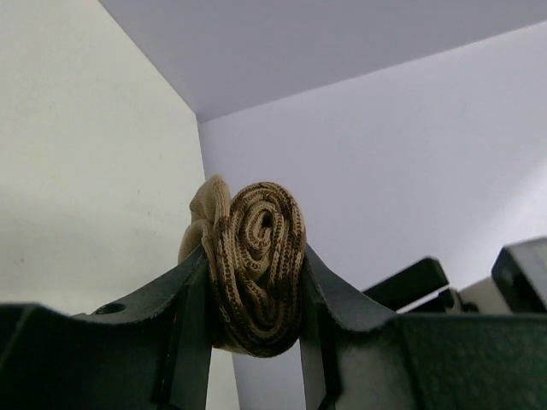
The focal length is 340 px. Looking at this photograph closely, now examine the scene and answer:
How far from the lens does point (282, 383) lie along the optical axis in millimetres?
696

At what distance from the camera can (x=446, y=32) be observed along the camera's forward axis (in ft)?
2.348

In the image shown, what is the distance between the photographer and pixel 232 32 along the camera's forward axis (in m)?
0.613

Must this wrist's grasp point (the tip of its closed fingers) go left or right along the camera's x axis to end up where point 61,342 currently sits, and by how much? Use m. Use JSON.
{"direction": "left", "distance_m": 0.020}

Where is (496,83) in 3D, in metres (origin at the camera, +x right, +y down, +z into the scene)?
(0.490, -0.271, 0.723)

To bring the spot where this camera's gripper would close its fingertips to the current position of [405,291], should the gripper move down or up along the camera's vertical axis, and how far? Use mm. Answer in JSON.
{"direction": "down", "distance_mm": 38}

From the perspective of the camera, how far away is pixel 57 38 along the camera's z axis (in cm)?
39.7

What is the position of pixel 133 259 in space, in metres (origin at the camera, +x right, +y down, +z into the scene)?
(-0.183, 0.069, 0.440)

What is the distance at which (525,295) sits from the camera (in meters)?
0.171

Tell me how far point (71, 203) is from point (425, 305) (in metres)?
0.351

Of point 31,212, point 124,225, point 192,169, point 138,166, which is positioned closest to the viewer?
point 31,212

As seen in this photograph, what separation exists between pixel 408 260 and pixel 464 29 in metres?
0.513

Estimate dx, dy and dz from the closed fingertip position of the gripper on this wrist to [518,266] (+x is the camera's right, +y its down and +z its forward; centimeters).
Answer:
(13.3, 1.3, 2.2)

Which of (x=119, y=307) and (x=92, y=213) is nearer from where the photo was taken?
(x=119, y=307)

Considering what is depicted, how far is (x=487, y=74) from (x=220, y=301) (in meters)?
0.855

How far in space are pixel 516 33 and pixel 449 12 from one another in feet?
0.653

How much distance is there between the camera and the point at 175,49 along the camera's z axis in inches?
24.75

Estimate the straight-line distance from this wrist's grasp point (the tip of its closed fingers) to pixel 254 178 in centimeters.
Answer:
67.3

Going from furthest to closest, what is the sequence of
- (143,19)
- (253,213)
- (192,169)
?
(192,169) > (143,19) > (253,213)

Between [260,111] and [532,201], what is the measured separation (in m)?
0.629

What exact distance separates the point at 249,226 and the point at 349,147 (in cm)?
69.8

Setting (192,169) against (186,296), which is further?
(192,169)

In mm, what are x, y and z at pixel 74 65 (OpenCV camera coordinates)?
(-248, -178, 415)

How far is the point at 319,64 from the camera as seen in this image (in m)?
0.745

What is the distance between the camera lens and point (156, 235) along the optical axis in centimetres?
51.4

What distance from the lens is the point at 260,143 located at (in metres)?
0.833

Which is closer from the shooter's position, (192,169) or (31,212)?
(31,212)
